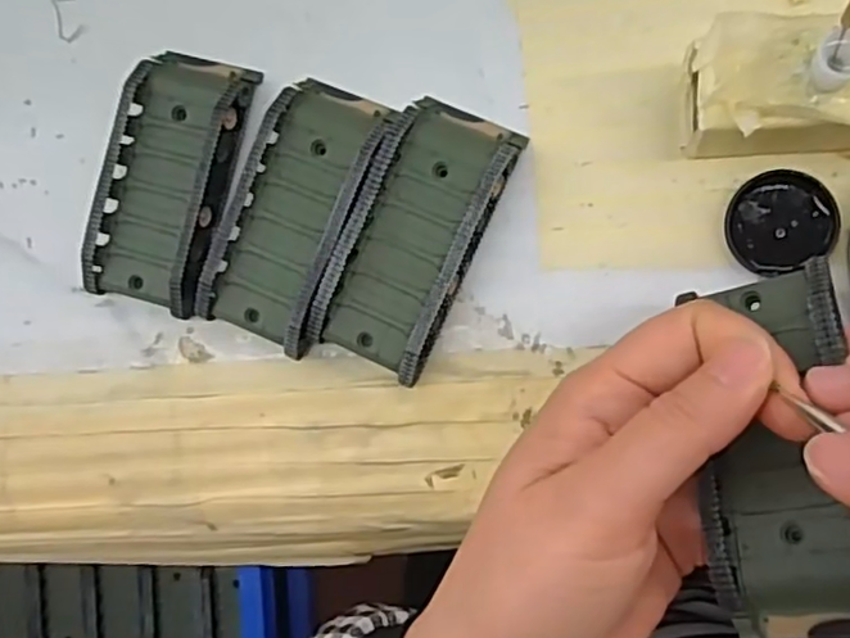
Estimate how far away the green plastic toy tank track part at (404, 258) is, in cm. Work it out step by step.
Endpoints: (470, 114), (359, 356)
Actual size ≈ 9.6 cm
Apparent size = √((470 - 359)² + (356 - 114)²) = 266 px
Focal length ≈ 770 px
Distance = focal length · actual size / apparent size = 770 · 9.6 / 266 = 27.8 cm
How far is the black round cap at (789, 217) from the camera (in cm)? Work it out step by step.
Endpoints: (723, 221), (840, 221)
Actual size ≈ 4.0 cm
Apparent size = 840 - 723 = 117 px
Distance = focal length · actual size / apparent size = 770 · 4.0 / 117 = 26.3 cm
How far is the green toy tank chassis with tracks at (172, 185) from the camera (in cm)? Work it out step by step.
Endpoints: (198, 58), (130, 297)
Actual size ≈ 9.5 cm
Apparent size = √((198 - 130)² + (297 - 58)²) = 248 px
Distance = focal length · actual size / apparent size = 770 · 9.5 / 248 = 29.5 cm
